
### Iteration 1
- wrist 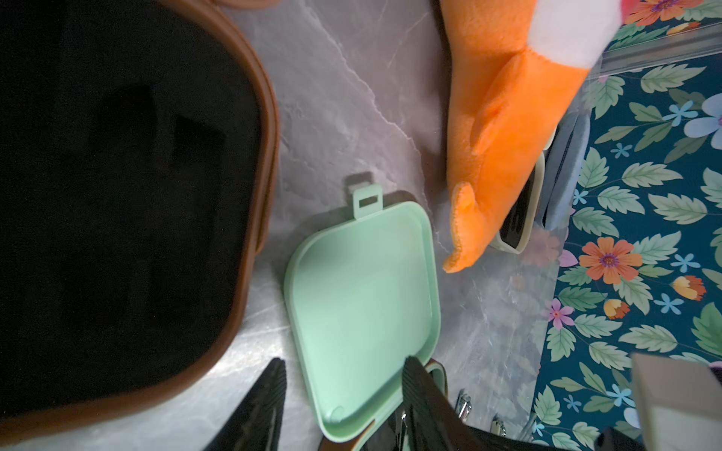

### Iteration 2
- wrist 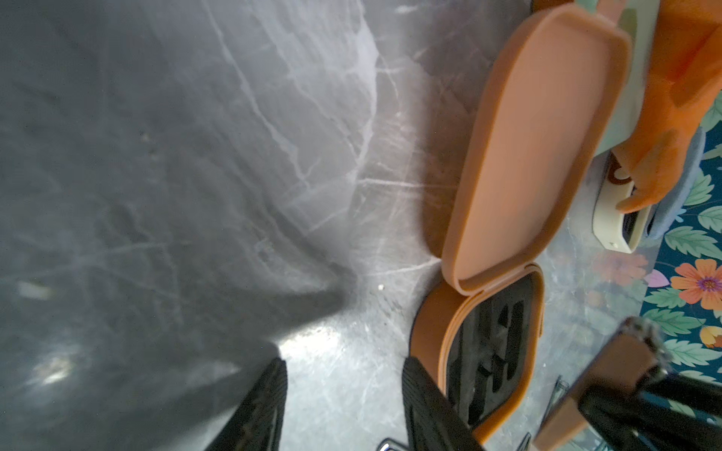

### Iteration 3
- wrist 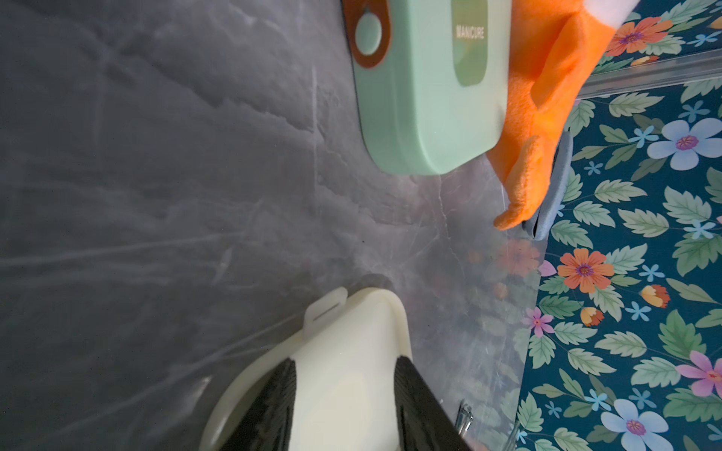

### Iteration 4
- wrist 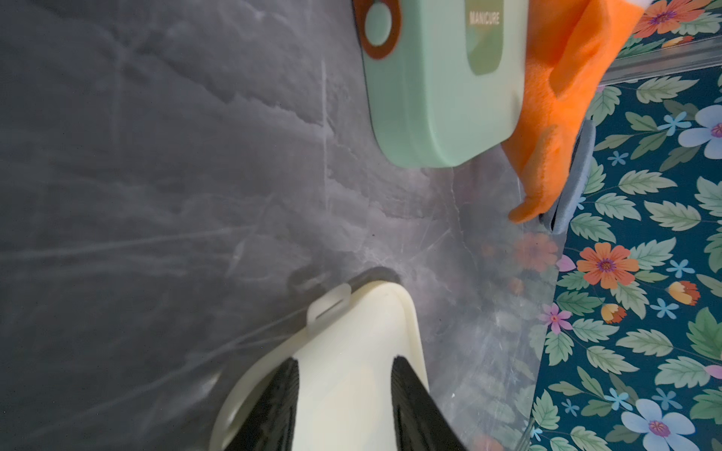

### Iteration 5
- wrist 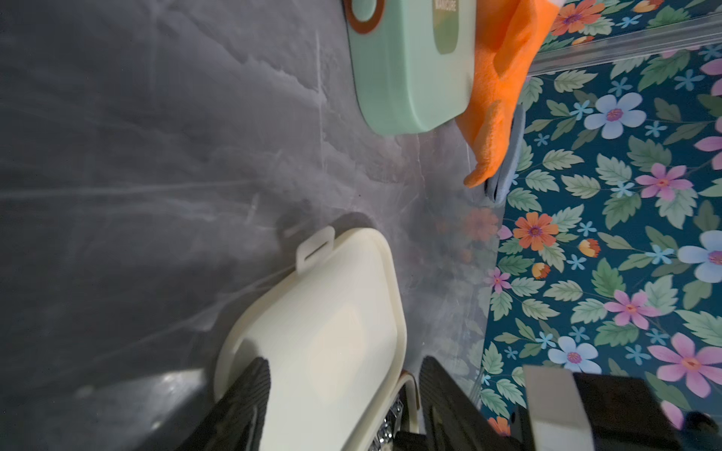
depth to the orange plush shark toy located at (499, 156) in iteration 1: 139 millimetres.
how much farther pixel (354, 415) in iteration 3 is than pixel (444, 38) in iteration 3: 29 millimetres.
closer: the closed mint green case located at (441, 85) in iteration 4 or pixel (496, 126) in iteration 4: The closed mint green case located at (441, 85) in iteration 4.
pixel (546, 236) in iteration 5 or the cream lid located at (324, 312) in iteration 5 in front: The cream lid located at (324, 312) in iteration 5.
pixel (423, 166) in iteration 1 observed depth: 169 millimetres.
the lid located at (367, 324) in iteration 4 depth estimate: 124 millimetres.
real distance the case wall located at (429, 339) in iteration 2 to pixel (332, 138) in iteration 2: 99 millimetres.
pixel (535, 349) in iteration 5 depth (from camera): 619 millimetres.
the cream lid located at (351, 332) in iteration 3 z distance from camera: 119 millimetres.
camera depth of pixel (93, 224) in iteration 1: 65 millimetres.
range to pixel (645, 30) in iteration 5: 469 millimetres.
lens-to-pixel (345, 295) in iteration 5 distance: 136 millimetres.
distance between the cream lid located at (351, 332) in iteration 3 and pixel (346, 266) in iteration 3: 30 millimetres.
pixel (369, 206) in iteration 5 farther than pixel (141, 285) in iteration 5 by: 78 millimetres.
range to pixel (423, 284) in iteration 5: 232 millimetres.
